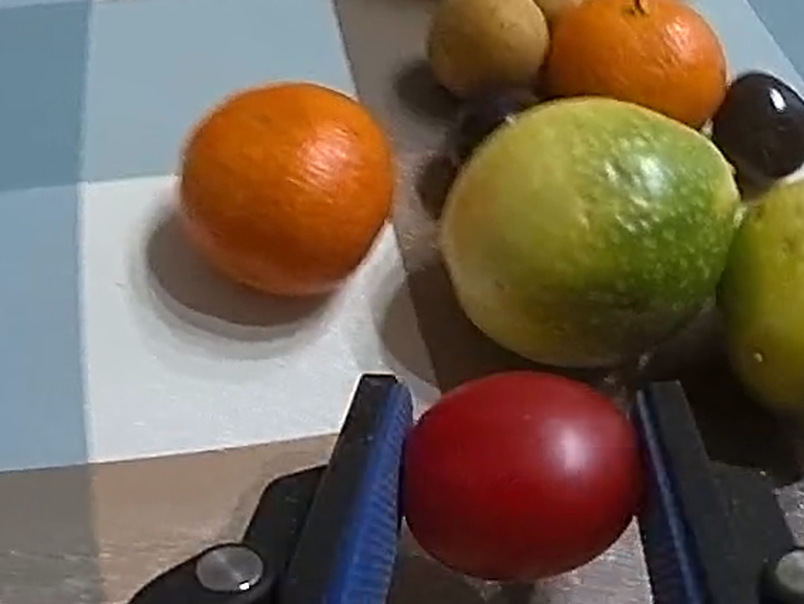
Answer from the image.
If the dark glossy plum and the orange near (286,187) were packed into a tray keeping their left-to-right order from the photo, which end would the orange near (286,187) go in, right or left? left
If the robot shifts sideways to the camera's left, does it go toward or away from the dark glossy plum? away from
